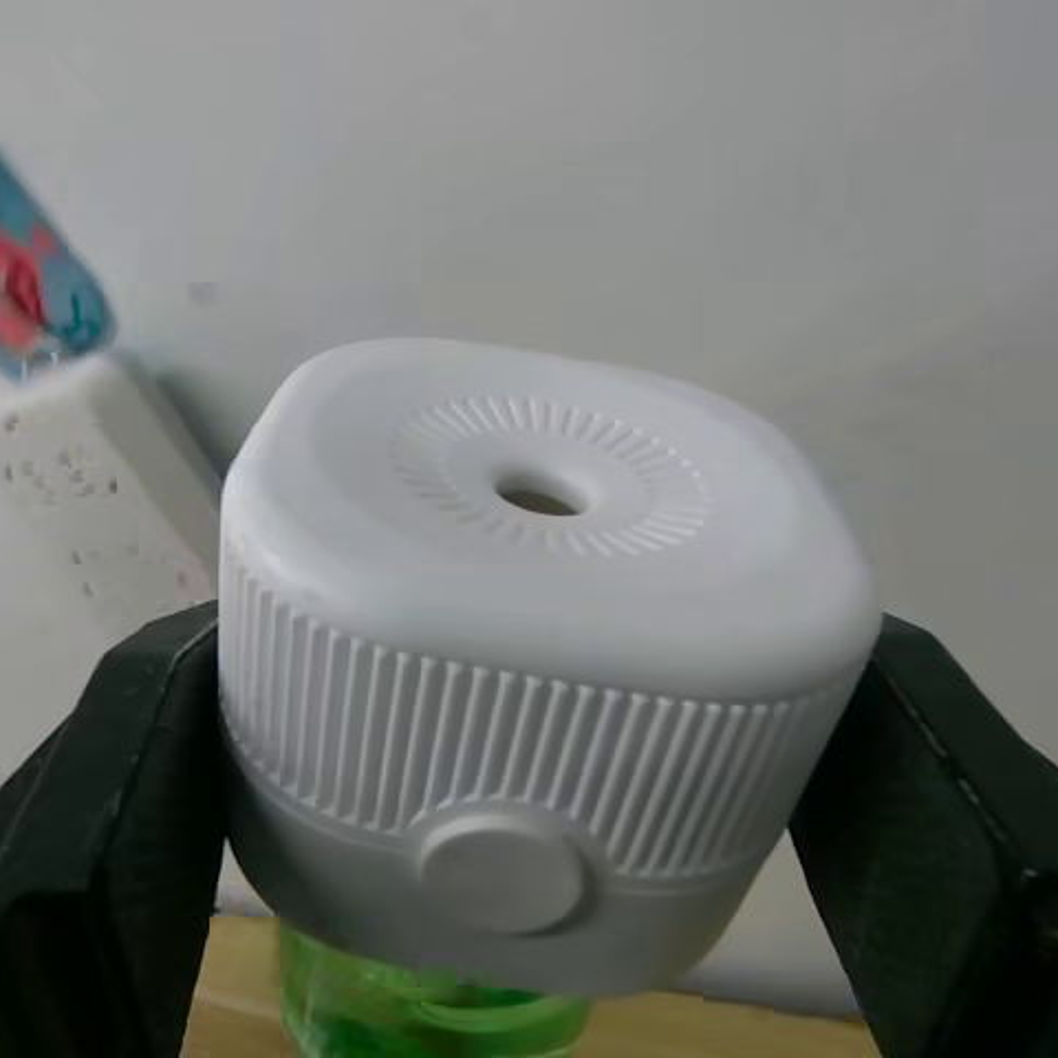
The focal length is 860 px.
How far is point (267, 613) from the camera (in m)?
0.066
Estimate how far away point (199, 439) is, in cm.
33.0
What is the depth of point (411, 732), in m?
0.064
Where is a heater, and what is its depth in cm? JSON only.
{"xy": [530, 640], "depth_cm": 6.0}
